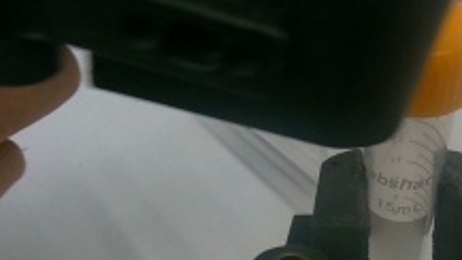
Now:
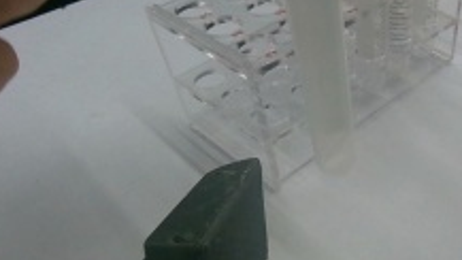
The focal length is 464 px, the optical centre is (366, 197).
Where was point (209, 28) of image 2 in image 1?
hidden
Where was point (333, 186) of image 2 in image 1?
hidden
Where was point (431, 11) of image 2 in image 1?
out of view
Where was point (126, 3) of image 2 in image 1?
out of view
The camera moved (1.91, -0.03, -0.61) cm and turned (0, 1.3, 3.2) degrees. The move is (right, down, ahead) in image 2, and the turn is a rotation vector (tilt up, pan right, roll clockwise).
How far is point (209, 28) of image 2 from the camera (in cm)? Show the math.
Same point in image 1: hidden, so can't triangulate
Estimated depth ≈ 21.6 cm
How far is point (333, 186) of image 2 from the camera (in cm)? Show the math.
Same point in image 1: hidden, so can't triangulate
Estimated depth ≈ 23.7 cm
